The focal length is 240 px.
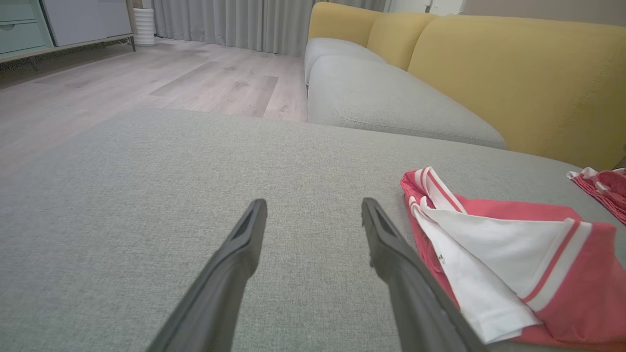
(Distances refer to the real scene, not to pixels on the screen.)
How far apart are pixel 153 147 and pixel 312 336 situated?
29.6 cm

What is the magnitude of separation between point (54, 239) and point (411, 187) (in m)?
0.338

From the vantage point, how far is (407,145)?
41.0cm

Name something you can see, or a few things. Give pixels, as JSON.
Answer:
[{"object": "garment", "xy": [586, 274]}]

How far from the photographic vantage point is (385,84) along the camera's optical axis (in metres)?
0.878

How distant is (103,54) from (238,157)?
109.42 inches

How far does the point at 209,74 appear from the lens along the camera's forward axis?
1.992 metres

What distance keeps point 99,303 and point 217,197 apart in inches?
4.77

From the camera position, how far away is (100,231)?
0.198m

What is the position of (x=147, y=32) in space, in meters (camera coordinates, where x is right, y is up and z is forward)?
(-1.811, 1.707, 2.537)

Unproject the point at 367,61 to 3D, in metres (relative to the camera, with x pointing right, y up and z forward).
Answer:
(0.299, 0.678, 1.283)

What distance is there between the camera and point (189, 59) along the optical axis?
7.588ft

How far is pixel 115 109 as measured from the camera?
1214 mm

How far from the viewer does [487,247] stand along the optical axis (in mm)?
197

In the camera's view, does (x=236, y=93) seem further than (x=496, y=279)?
Yes

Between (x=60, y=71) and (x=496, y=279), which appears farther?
(x=60, y=71)

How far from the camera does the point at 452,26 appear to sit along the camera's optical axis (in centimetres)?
112.0
